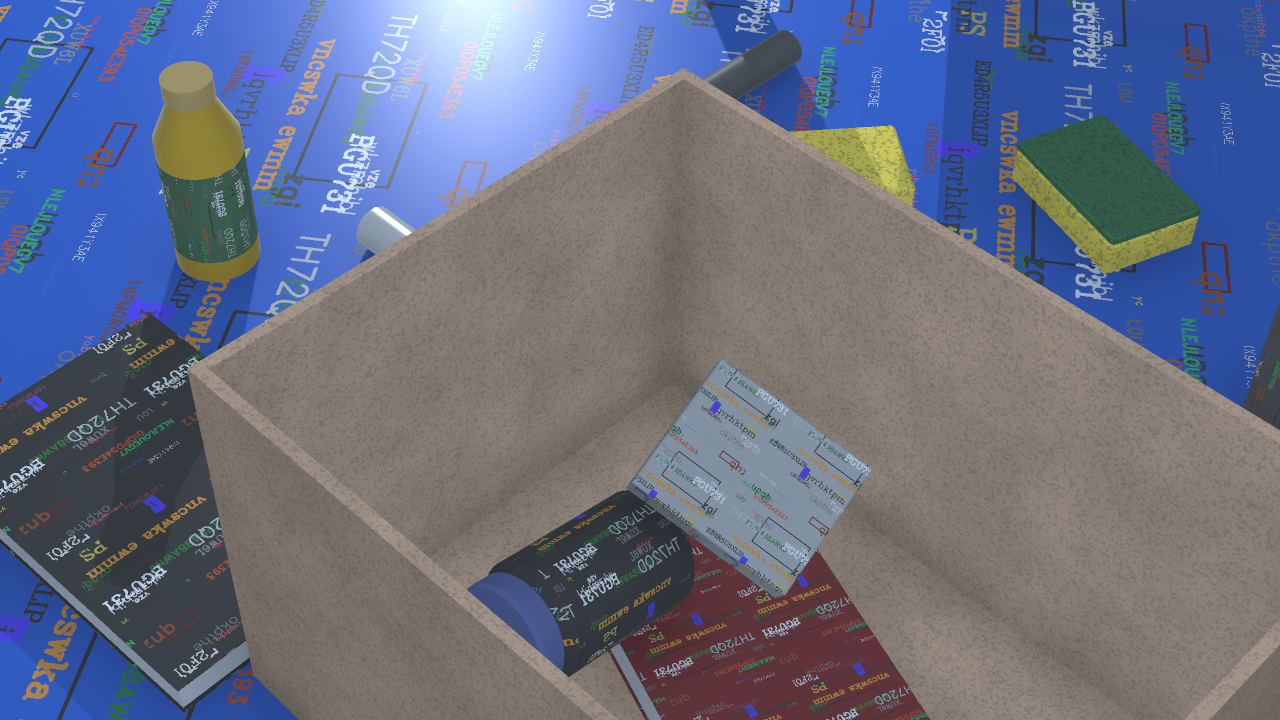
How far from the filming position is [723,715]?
92.1cm

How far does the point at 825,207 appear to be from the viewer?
0.926 m

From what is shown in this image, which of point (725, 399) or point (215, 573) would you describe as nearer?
point (725, 399)

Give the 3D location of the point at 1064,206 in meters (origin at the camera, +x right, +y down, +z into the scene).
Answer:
(0.264, -0.095, 1.199)

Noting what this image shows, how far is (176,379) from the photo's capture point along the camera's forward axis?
1083mm

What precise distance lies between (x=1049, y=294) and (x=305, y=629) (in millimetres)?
364

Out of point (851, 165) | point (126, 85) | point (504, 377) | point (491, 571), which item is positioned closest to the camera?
point (491, 571)

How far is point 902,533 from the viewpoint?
1019 millimetres

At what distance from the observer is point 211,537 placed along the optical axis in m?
1.004

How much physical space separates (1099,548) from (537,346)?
0.295 metres

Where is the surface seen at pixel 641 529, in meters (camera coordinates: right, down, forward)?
(0.001, 0.081, 0.919)

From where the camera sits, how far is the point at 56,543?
3.280 ft

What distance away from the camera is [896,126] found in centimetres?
128.3

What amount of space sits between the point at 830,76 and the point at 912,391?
0.425 metres

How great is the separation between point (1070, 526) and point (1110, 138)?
396 mm

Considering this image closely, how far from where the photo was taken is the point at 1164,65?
1335 mm

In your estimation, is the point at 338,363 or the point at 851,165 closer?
the point at 338,363
